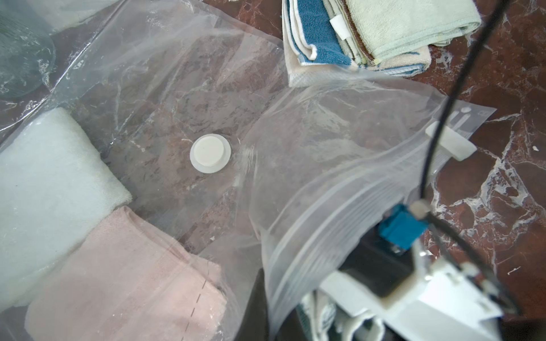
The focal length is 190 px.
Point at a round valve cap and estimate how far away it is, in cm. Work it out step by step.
Location: (210, 153)
Opposite edges: (189, 153), (231, 153)
Apparent span = 231 - 189 = 42 px
Actual span: about 5.9 cm
Depth = focal length * actual span / apparent span = 190 * 5.9 / 42 = 26.7 cm
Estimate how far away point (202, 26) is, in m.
0.31
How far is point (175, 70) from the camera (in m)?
0.30
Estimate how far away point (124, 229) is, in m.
0.24
